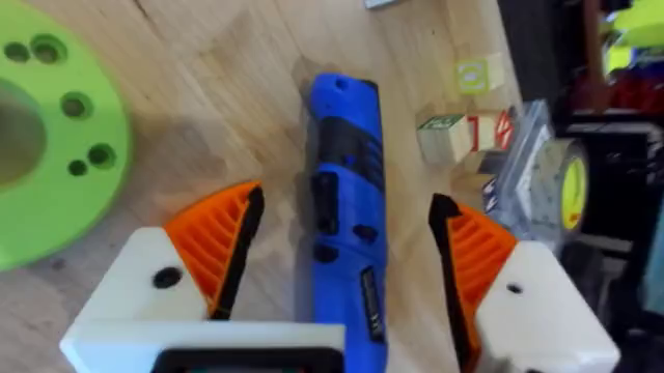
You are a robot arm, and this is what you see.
Work out which of the blue screwdriver seen at (342, 176) and the point at (581, 359) is closer to the camera.
Answer:
the point at (581, 359)
Check which of the point at (280, 115) and the point at (408, 359) is farther from the camera.
Answer:
the point at (408, 359)
What's the depth of the point at (150, 249) in this frame? Write numbers in words.
Answer:
thirteen centimetres
Depth reading at the point at (44, 31)? Write numbers in words.
Answer:
twelve centimetres
Give me the depth of the point at (423, 235). Write numbers in words.
Answer:
thirty-two centimetres
Let me know the depth of the point at (258, 173). Write numbers in words.
Answer:
twenty-one centimetres
